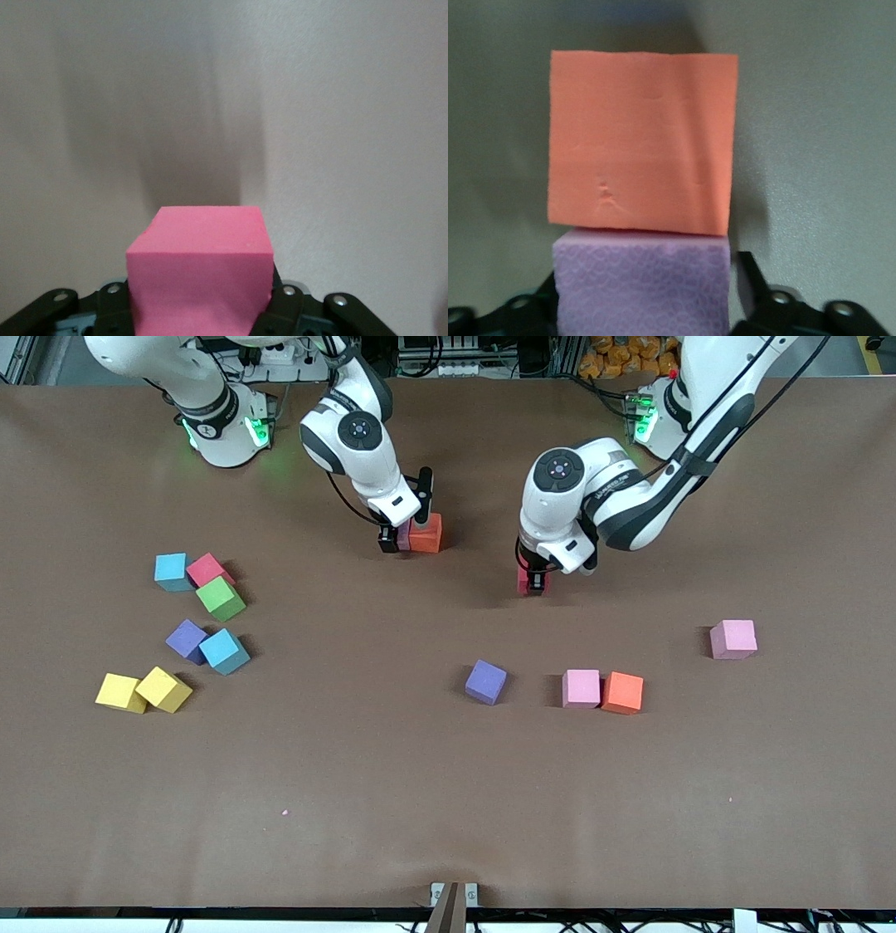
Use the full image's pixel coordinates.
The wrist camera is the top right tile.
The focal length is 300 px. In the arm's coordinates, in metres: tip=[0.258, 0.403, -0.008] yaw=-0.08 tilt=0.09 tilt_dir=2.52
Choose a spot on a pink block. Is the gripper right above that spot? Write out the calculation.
Pink block: pixel (643, 281)
Where the gripper would land: (659, 259)
Offset right in the image ~ 0.002 m
Offset up in the image ~ 0.019 m (measured parallel to the ground, though from here the point appears below the landing spot)
Image right, in the arm's axes = (cos(yaw), sin(yaw)) = (cos(-0.08), sin(-0.08)) = (0.997, -0.080)
Image up, in the arm's axes = (-sin(yaw), cos(yaw)) = (0.080, 0.997)
Move = offset right * image right + offset up * image up = 0.002 * (0.997, -0.080) + 0.019 * (0.080, 0.997) = (0.004, 0.019) m
New position = tip + move = (0.258, 0.403) + (0.004, 0.019) = (0.262, 0.422) m
Distance to move = sqrt(0.004**2 + 0.019**2) = 0.019 m
Lined up (within 0.02 m)? 0.019 < 0.02, so yes
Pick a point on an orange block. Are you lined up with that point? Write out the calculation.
Orange block: pixel (643, 141)
Where the gripper would land: (659, 259)
Offset right in the image ~ 0.004 m
Offset up in the image ~ 0.067 m
Image right, in the arm's axes = (cos(yaw), sin(yaw)) = (cos(-0.08), sin(-0.08)) = (0.997, -0.080)
Image up, in the arm's axes = (-sin(yaw), cos(yaw)) = (0.080, 0.997)
Move = offset right * image right + offset up * image up = 0.004 * (0.997, -0.080) + 0.067 * (0.080, 0.997) = (0.009, 0.066) m
New position = tip + move = (0.258, 0.403) + (0.009, 0.066) = (0.267, 0.469) m
Distance to move = sqrt(0.009**2 + 0.066**2) = 0.067 m
Lined up (within 0.02 m)? 0.067 >= 0.02, so no
